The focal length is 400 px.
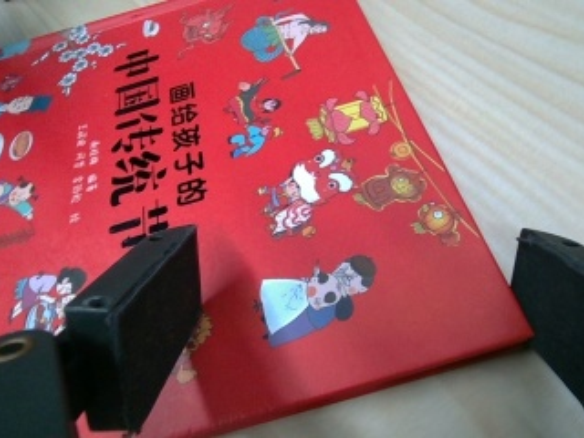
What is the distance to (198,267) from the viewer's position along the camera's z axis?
8.8cm

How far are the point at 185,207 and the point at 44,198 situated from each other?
0.147 ft

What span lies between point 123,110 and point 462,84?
4.64 inches

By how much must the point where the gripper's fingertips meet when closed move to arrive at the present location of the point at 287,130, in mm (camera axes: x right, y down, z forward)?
(-17, -32, 3)

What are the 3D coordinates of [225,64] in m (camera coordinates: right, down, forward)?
(-0.023, -0.055, 0.142)

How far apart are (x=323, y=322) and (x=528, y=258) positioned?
4.4 cm

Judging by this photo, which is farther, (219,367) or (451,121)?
(451,121)

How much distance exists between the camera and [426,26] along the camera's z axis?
155 millimetres

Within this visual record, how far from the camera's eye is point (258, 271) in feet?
0.31

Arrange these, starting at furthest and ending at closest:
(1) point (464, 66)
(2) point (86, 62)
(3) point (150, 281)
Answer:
(2) point (86, 62), (1) point (464, 66), (3) point (150, 281)

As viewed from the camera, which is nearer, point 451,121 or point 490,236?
point 490,236

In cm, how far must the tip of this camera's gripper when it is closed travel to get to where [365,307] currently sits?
2.9

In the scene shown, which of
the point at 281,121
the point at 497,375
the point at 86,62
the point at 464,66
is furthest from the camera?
the point at 86,62

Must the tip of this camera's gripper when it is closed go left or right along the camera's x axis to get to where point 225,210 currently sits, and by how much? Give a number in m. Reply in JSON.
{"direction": "left", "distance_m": 0.032}

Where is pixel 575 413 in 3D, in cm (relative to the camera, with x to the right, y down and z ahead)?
(6.3, 4.3, 8.4)

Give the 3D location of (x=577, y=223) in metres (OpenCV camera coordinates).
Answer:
(0.079, 0.001, 0.105)

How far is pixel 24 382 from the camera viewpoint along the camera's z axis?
5.0cm

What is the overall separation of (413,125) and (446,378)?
65 millimetres

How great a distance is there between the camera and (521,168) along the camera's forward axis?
0.382 ft

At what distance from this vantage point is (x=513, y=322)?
0.08 metres

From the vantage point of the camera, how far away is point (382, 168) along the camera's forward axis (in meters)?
0.10

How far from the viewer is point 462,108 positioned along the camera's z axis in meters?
0.13

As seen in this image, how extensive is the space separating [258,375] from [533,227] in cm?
8.4

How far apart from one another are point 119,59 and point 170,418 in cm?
13.5

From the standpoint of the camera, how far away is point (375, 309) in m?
0.09

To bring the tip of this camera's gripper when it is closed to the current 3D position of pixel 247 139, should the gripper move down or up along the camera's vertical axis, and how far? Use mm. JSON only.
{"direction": "up", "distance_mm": 29}

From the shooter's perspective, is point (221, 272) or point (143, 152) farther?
point (143, 152)
